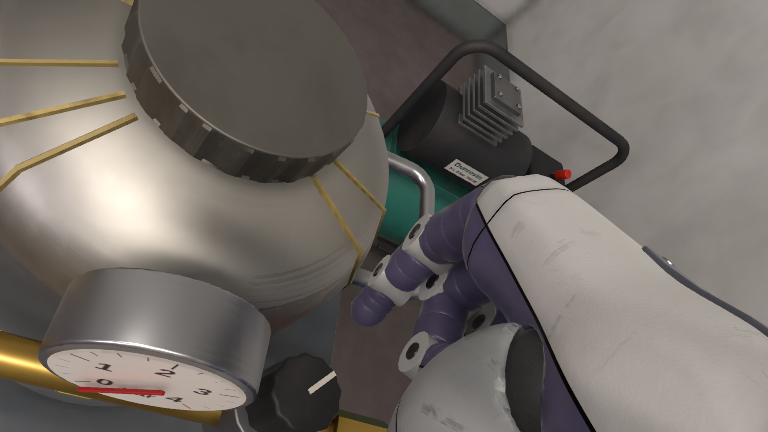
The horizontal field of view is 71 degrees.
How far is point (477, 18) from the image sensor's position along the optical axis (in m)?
1.694

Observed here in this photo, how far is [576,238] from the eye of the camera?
0.106 metres

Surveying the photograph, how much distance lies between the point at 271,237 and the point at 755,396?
7.55 inches

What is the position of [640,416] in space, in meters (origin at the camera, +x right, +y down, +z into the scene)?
(0.034, 0.027, 0.072)

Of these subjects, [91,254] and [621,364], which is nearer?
[621,364]

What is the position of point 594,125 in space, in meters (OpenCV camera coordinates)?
(0.328, -0.141, 0.833)

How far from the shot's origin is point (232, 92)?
0.682 feet

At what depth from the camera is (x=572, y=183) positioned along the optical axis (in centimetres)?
96.4

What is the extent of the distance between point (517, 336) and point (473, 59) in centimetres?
174.3

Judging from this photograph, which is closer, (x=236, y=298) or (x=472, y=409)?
(x=472, y=409)

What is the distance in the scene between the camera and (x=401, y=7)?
63.52 inches

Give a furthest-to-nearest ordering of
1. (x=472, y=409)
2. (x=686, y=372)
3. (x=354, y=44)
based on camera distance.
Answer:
(x=354, y=44), (x=472, y=409), (x=686, y=372)

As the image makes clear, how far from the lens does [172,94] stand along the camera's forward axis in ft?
0.638

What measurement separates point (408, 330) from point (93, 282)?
0.983 meters

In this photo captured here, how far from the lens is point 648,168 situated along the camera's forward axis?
1034 mm

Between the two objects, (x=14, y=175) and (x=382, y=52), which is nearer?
(x=14, y=175)

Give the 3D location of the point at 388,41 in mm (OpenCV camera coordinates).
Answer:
(13, -488, 1496)

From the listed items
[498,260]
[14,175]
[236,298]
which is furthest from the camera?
[14,175]

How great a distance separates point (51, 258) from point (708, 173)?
1.002 meters

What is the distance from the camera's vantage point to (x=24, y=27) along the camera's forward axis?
0.212 meters

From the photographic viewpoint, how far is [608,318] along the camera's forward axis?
0.276 feet

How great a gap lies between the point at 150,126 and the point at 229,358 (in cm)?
11.3

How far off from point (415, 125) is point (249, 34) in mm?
646
